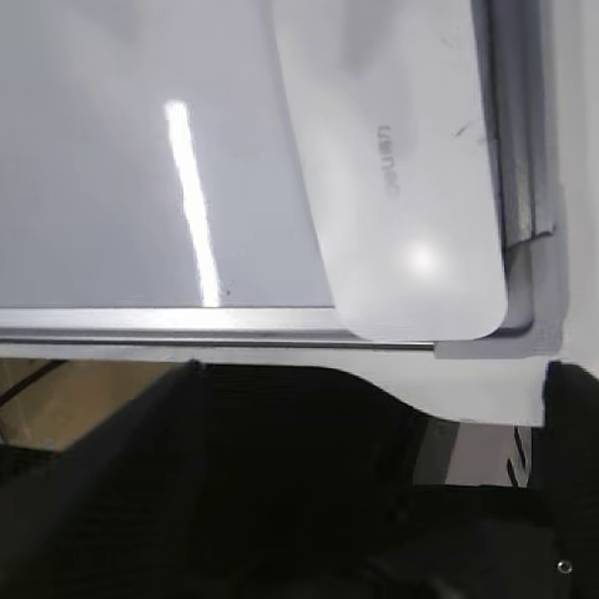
Prompt: Tell the distance of the fingers tips to the board at <124, 187>.
Response: 18.9 cm

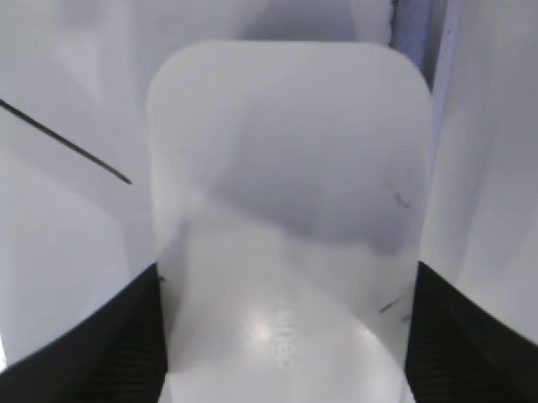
Prompt: Tell the distance of the fingers tips to the eraser at <287, 233>.
Response: 2.7 cm

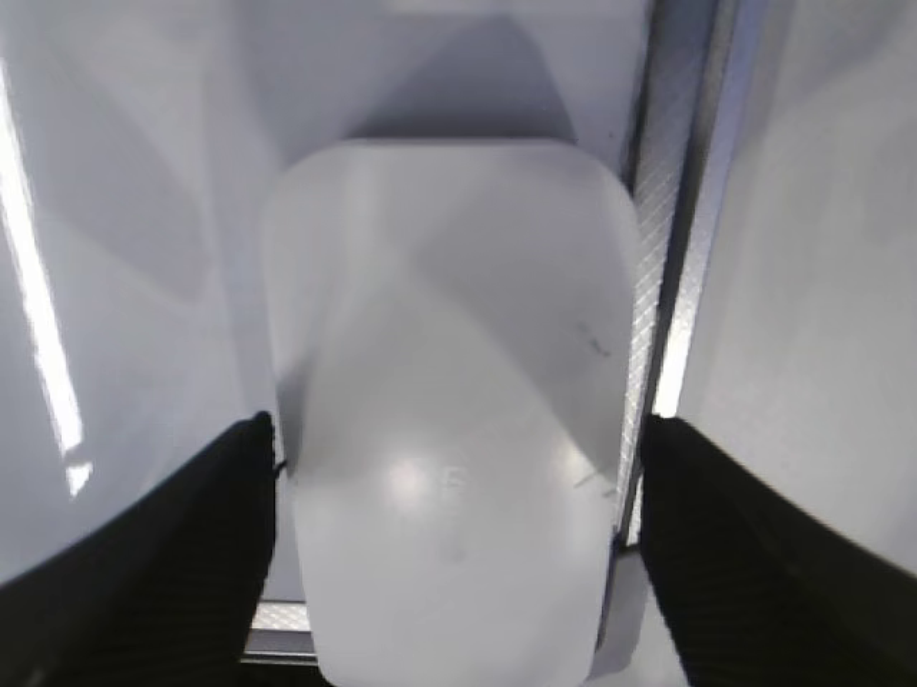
Prompt: Tell the distance of the fingers tips to the eraser at <450, 401>.
Response: 1.1 cm

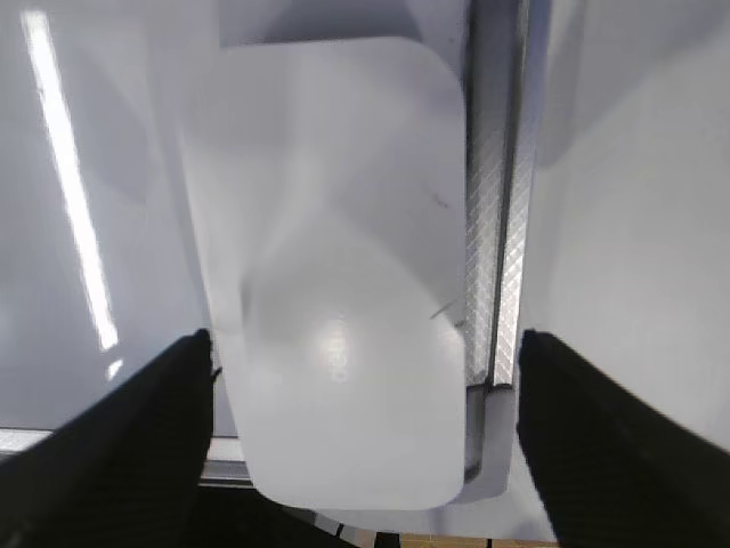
Prompt: Tell the distance of the fingers tips to the eraser at <338, 275>.
Response: 2.2 cm

